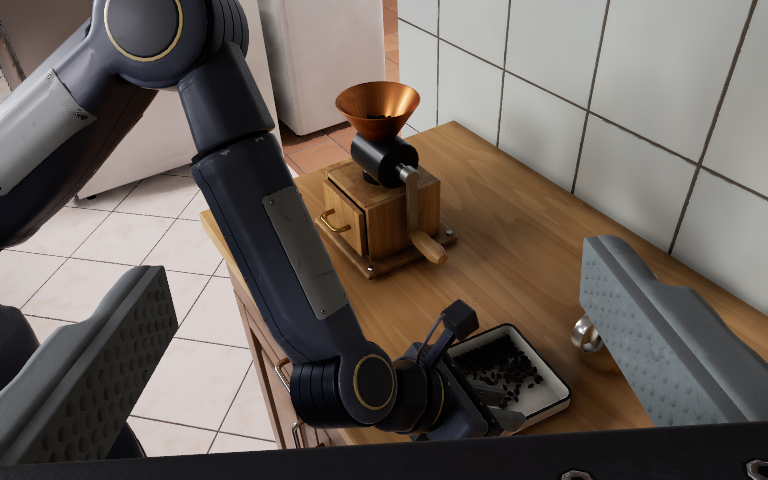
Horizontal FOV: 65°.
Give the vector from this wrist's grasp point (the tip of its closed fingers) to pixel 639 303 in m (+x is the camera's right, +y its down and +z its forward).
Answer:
(0.056, 0.002, -0.038)

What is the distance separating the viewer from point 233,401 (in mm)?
1781

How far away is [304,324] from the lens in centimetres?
45.6

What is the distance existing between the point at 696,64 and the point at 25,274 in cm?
233.2

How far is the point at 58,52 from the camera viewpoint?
1.485 feet

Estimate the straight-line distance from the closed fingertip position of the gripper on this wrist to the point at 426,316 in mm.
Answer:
688

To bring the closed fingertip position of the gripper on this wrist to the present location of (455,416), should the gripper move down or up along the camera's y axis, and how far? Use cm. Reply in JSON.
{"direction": "down", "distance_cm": 14.4}

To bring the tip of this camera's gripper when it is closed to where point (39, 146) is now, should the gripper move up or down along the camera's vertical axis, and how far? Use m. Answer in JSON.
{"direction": "up", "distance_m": 0.082}

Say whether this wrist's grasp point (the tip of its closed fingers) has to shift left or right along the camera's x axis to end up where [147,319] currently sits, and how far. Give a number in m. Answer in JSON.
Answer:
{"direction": "left", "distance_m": 0.056}

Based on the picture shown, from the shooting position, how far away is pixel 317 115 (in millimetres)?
2902

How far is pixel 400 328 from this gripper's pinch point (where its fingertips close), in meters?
0.673

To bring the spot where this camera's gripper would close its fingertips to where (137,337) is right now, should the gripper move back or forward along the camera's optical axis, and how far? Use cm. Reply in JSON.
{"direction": "back", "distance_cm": 2.2}

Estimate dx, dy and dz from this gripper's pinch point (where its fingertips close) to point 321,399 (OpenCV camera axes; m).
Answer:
(-0.046, 0.111, 0.300)

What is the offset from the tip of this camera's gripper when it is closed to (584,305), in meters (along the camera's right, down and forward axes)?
(0.056, 0.006, -0.004)

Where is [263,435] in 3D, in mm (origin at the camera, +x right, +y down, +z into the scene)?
(-338, 549, 1686)

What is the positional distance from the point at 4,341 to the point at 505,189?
789 millimetres

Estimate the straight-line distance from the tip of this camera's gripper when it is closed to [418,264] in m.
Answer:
0.766

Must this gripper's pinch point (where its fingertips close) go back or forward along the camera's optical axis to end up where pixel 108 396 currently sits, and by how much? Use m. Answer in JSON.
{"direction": "back", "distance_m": 0.039}

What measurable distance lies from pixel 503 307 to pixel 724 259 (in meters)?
0.317

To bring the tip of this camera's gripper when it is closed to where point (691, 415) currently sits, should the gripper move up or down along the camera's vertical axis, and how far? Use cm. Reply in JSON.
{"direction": "down", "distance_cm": 1.9}
